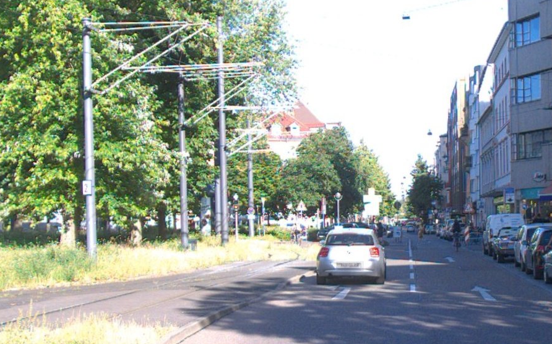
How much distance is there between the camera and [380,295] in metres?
20.9

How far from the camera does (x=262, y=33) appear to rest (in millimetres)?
68551

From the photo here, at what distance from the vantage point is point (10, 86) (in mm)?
32671

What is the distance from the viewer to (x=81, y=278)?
87.7 ft

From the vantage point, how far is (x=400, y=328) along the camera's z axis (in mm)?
14915

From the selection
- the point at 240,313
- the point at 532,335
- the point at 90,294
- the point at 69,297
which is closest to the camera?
the point at 532,335

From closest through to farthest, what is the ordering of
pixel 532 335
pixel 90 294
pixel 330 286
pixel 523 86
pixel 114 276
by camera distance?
pixel 532 335 → pixel 90 294 → pixel 330 286 → pixel 114 276 → pixel 523 86

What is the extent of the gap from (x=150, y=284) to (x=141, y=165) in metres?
7.03

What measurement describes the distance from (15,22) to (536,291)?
1792cm

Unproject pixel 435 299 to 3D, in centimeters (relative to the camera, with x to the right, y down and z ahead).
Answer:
(322, 245, 1997)

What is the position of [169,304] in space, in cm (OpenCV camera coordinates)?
(-202, 241, 1915)

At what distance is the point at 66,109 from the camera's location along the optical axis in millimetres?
32484

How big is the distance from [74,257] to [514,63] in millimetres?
51206

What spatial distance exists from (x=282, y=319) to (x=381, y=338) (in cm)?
307

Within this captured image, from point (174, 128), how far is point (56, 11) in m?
13.4

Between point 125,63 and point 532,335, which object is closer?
point 532,335

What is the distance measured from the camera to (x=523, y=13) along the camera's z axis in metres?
71.5

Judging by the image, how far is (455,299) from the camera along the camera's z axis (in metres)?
19.9

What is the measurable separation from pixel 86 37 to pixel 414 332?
805 inches

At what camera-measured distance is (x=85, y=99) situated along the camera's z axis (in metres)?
32.7

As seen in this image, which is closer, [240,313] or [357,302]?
[240,313]

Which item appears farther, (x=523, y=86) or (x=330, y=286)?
(x=523, y=86)

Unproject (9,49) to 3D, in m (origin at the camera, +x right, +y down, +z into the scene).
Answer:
(-8.17, -3.57, 31.62)
